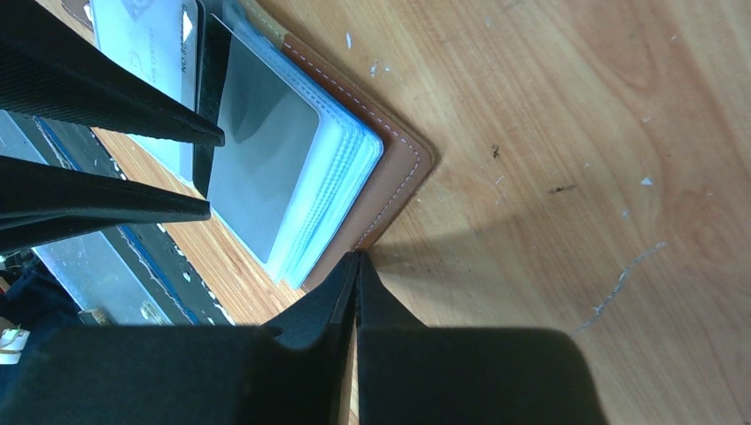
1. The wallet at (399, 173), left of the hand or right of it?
right
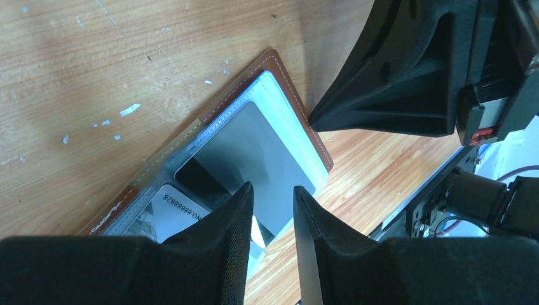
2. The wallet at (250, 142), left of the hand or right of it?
left
